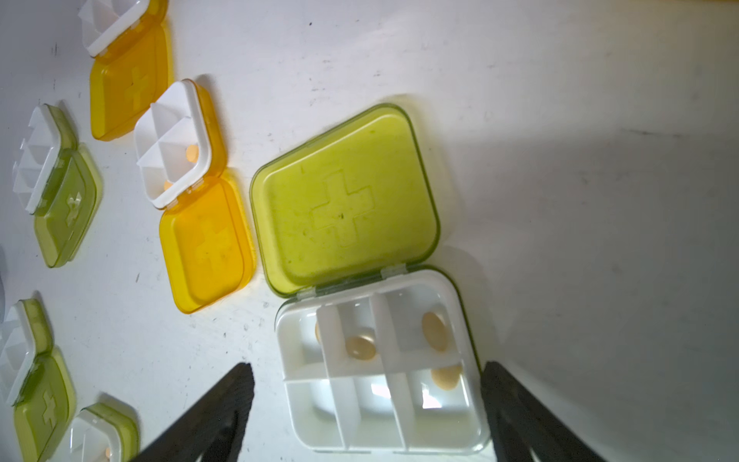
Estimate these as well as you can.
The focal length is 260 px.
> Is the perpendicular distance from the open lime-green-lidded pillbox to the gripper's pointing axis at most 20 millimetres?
No
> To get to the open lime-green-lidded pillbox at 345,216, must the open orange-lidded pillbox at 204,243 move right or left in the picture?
Right
